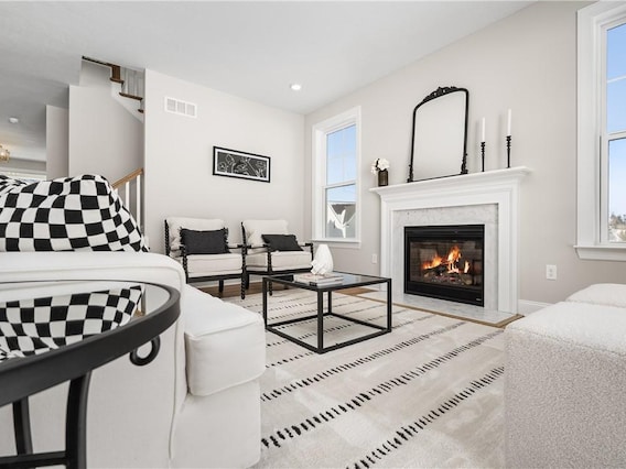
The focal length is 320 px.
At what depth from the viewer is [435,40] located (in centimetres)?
324

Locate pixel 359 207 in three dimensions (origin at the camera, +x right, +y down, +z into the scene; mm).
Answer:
(628, -362, 4316)

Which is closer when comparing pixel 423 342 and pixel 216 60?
pixel 423 342

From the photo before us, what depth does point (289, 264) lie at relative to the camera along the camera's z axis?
3811mm

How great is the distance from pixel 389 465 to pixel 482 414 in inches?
18.9

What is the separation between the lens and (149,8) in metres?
2.81

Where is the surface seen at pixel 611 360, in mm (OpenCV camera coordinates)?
(655, 277, 702)

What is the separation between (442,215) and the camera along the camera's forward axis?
3.31 metres

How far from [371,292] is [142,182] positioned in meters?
3.07

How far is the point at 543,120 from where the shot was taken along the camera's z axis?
8.61 feet

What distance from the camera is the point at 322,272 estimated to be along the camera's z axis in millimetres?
2216

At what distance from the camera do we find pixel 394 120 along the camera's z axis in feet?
12.7

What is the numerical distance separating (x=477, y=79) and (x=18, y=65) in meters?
4.98

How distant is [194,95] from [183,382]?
4.18 m

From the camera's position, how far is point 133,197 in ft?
13.8

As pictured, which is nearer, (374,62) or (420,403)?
(420,403)

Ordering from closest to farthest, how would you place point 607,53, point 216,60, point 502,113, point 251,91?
point 607,53 → point 502,113 → point 216,60 → point 251,91

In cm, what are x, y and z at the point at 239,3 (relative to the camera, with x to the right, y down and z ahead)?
(-62, -196, 276)

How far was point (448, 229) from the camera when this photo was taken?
3.26 m

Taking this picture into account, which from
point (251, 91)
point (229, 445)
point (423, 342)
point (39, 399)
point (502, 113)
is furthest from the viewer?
point (251, 91)

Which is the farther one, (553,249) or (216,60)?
(216,60)

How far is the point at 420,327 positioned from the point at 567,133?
6.23 feet

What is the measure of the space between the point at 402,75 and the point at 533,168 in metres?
1.90
